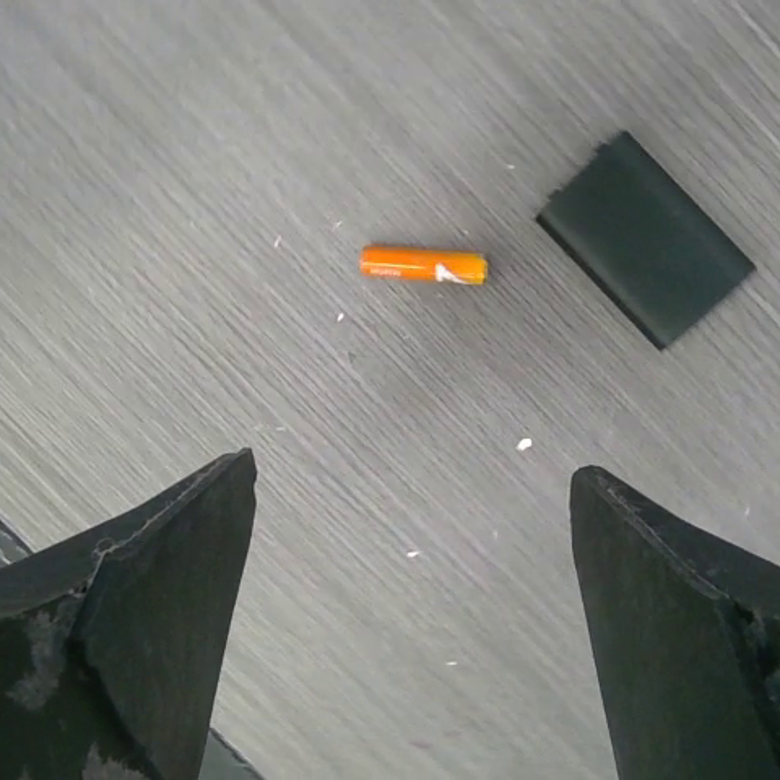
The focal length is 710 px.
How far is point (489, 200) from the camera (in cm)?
23.7
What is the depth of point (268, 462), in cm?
27.2
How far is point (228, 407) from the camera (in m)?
0.269
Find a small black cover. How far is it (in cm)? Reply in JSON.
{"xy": [645, 239], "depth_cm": 22.5}
